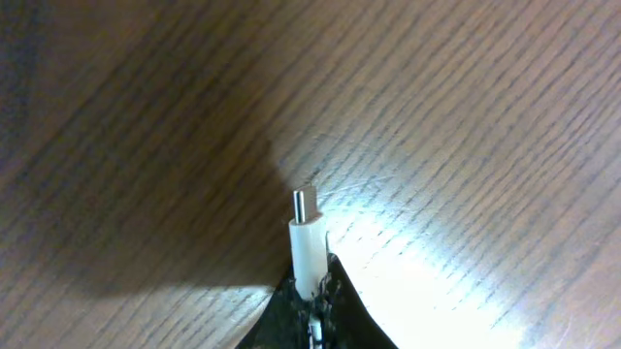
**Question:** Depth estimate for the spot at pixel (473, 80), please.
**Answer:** 8.9 cm

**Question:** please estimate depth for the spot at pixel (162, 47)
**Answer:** 7.1 cm

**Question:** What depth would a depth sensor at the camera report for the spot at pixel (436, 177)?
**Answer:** 9.7 cm

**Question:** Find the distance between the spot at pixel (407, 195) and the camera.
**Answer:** 9.7 cm

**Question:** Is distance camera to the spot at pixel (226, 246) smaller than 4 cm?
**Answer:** no

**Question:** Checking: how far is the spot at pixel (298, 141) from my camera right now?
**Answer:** 8.5 cm

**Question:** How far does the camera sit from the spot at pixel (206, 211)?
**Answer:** 8.6 cm

